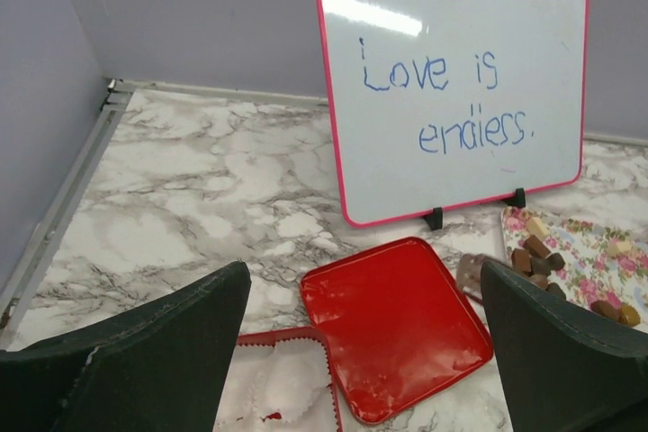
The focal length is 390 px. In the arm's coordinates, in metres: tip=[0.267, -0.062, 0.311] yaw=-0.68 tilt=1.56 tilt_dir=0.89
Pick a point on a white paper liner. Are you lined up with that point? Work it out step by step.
White paper liner: pixel (292, 378)
Going straight down, the gripper lands at: (310, 431)
Offset right in the picture ~ -0.023 m
Offset up in the picture ~ 0.044 m
Picture right, in the arm's axes = (cos(yaw), sin(yaw)) = (cos(-0.68), sin(-0.68)) = (0.778, -0.629)
Picture up, in the arm's axes = (-sin(yaw), cos(yaw)) = (0.629, 0.778)
Move = offset right * picture right + offset up * picture up = -0.023 * (0.778, -0.629) + 0.044 * (0.629, 0.778) = (0.010, 0.049) m
New position = tip + move = (0.267, -0.062) + (0.010, 0.049) = (0.277, -0.013) m
Distance to move = sqrt(0.010**2 + 0.049**2) = 0.050 m
Lined up (within 0.02 m)? 0.050 >= 0.02, so no
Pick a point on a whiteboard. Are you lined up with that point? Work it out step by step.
Whiteboard: pixel (454, 72)
Going straight down, the gripper lands at: (310, 431)
Offset right in the picture ~ 0.133 m
Offset up in the picture ~ 0.398 m
Picture right, in the arm's axes = (cos(yaw), sin(yaw)) = (cos(-0.68), sin(-0.68)) = (0.778, -0.629)
Picture up, in the arm's axes = (-sin(yaw), cos(yaw)) = (0.629, 0.778)
Move = offset right * picture right + offset up * picture up = 0.133 * (0.778, -0.629) + 0.398 * (0.629, 0.778) = (0.354, 0.226) m
New position = tip + move = (0.267, -0.062) + (0.354, 0.226) = (0.621, 0.164) m
Distance to move = sqrt(0.354**2 + 0.226**2) = 0.420 m
Lined up (within 0.02 m)? 0.420 >= 0.02, so no
